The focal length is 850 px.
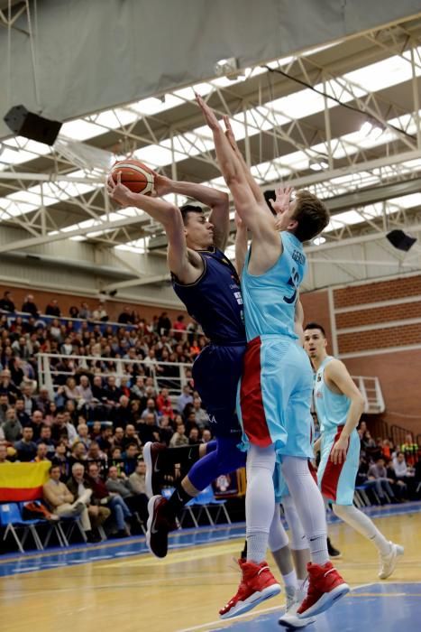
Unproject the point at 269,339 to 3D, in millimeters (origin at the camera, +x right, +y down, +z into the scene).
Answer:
(302, 117, 4305)

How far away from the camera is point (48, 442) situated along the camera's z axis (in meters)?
14.3

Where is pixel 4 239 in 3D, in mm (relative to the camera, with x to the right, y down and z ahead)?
(-6522, -2417, 26922)

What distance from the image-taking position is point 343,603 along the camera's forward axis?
478 cm

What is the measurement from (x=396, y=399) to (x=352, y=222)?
6.37 m

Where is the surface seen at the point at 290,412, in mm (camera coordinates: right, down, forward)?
(404, 484, 4277)

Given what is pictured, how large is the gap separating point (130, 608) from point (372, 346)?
85.0 ft

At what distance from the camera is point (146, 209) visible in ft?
14.2

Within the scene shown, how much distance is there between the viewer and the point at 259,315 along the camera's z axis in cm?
438

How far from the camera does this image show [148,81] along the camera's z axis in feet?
28.8

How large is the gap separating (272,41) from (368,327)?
2336cm

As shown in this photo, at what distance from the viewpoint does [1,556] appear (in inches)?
458

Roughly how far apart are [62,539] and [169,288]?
66.7 ft

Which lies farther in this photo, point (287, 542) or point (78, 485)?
point (78, 485)

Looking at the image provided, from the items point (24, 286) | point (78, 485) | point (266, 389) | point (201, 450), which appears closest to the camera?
point (266, 389)

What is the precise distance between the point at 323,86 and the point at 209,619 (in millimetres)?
16392

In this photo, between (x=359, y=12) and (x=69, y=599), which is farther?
(x=359, y=12)

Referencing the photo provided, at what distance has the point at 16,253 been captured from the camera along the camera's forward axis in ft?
86.9

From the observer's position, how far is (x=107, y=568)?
8555 mm

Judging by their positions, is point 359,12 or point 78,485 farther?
point 78,485

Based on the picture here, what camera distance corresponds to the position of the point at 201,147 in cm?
2227

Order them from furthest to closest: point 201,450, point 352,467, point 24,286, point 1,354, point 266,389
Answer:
point 24,286
point 1,354
point 352,467
point 201,450
point 266,389

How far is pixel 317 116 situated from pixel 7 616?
18.0 metres
